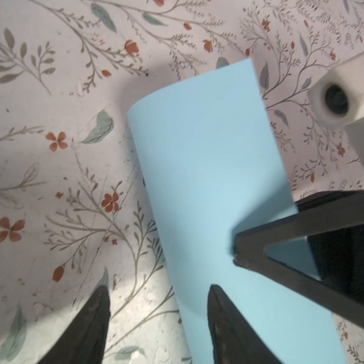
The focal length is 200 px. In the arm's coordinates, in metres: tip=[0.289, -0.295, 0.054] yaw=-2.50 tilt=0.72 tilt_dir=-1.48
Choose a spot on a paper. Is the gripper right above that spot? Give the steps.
Paper: pixel (206, 158)
Spot straight below the gripper: (125, 269)
Error right in the image ~ 0.034 m
Error up in the image ~ 0.066 m
Image right, in the arm's axes = (cos(yaw), sin(yaw)) = (cos(-2.50), sin(-2.50)) = (-0.801, -0.598)
Image up, in the arm's axes = (-sin(yaw), cos(yaw)) = (0.598, -0.801)
Move = error right * image right + error up * image up = 0.034 * (-0.801, -0.598) + 0.066 * (0.598, -0.801) = (0.012, -0.073) m
New position = tip + move = (0.289, -0.295) + (0.012, -0.073) = (0.301, -0.368) m
Length of the move = sqrt(0.012**2 + (-0.073)**2) = 0.074 m
Lined up (within 0.02 m)? 0.074 >= 0.02, so no
